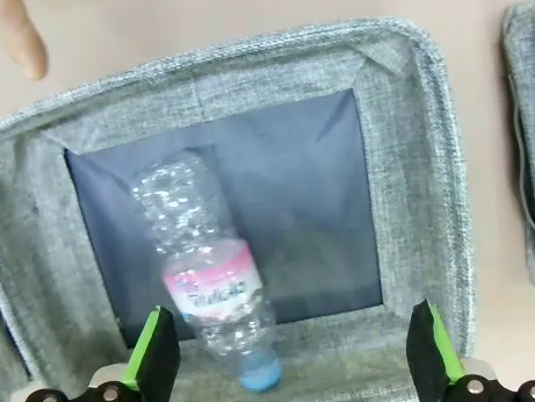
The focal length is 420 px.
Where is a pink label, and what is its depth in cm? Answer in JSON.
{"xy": [210, 292], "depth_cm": 25.4}
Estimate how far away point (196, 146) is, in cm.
27.8
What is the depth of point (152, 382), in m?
0.112
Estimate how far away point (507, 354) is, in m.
0.307
